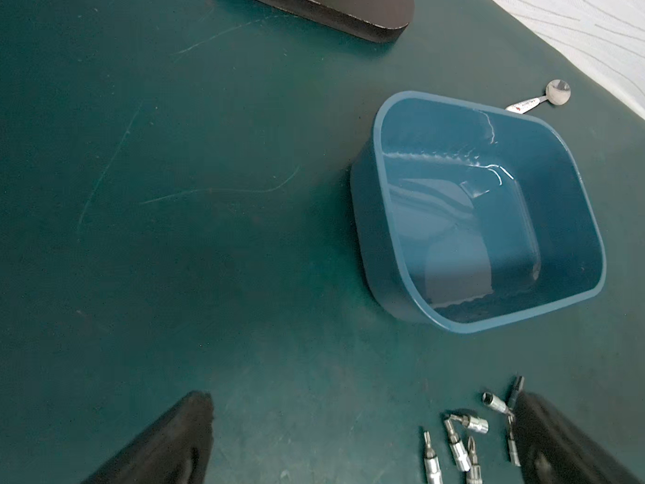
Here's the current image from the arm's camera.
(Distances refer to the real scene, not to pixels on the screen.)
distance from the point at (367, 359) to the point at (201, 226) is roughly 14.0 centimetres
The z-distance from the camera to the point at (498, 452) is 24.1 centimetres.
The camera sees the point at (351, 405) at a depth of 21.3 centimetres.
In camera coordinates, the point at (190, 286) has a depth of 20.0 centimetres.
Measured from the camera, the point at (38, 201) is 18.7 centimetres away.
